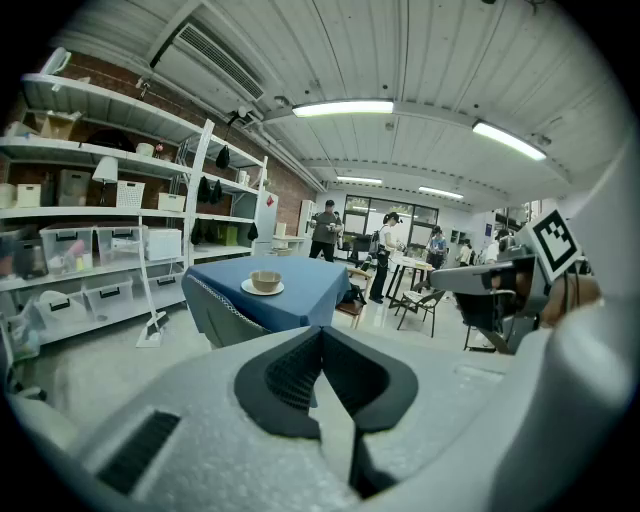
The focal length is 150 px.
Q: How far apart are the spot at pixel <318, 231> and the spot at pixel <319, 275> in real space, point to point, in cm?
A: Approximately 225.8 centimetres.
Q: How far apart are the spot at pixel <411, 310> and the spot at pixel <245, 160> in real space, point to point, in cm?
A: Approximately 335.4 centimetres.
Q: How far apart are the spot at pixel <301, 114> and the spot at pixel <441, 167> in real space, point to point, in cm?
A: Approximately 309.3 centimetres.
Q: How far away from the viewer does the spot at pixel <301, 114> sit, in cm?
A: It's roughly 153.8 centimetres from the lens.
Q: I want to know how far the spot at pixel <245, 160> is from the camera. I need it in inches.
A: Depth: 70.6 inches.
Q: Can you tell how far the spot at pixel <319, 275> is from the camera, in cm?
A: Approximately 79.9 centimetres.
